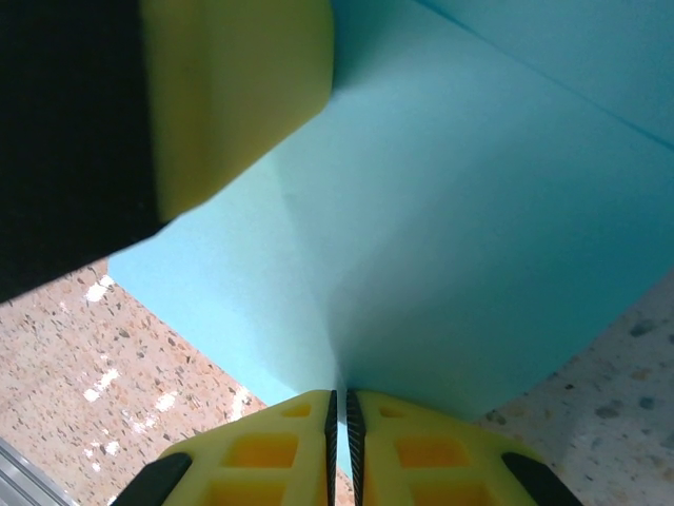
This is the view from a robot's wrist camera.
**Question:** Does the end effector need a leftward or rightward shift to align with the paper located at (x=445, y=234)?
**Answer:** The paper located at (x=445, y=234) lies to the gripper's right.

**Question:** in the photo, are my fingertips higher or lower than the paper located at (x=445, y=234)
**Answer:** The fingertips are lower in the photo.

